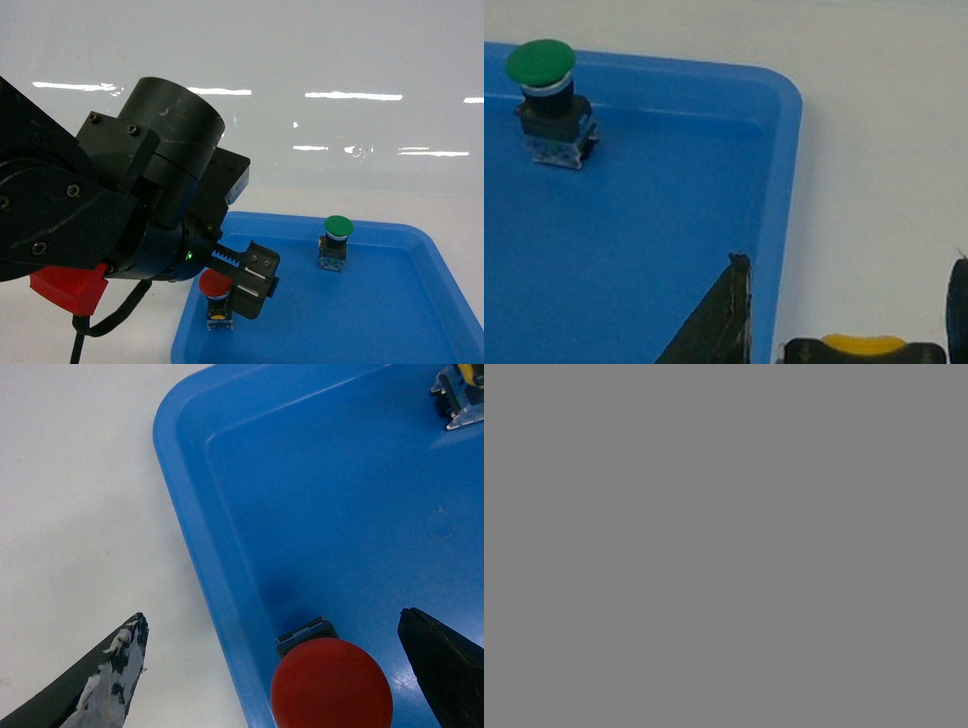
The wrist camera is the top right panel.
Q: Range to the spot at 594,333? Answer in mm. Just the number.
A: 355
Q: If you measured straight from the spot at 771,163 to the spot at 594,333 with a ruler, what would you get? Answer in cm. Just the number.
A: 13.4
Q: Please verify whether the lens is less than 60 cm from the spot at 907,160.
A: yes
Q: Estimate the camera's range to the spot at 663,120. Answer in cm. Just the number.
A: 45.9
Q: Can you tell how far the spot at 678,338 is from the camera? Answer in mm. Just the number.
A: 82
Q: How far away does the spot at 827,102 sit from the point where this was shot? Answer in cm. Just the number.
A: 47.3
